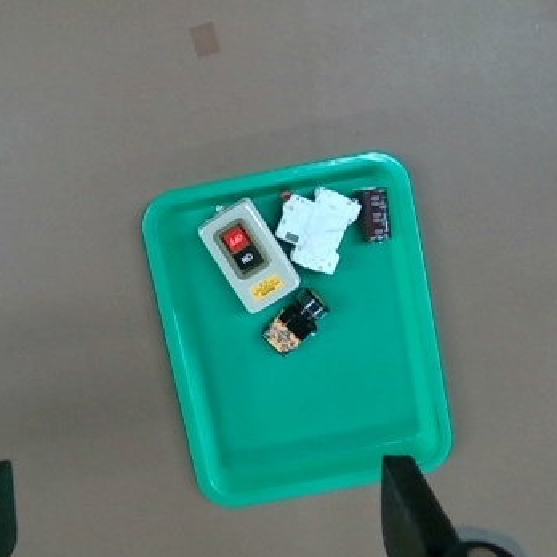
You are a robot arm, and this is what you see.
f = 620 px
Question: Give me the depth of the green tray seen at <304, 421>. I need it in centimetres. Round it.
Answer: From the viewpoint of this photo, the green tray seen at <304, 421> is 65cm away.

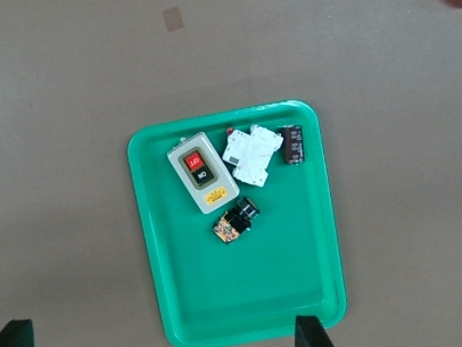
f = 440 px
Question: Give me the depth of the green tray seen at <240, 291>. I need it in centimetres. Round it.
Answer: From the viewpoint of this photo, the green tray seen at <240, 291> is 65cm away.

